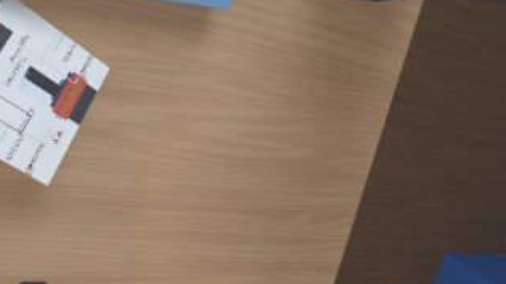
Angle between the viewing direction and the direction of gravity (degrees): 32
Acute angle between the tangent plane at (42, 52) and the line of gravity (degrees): 60
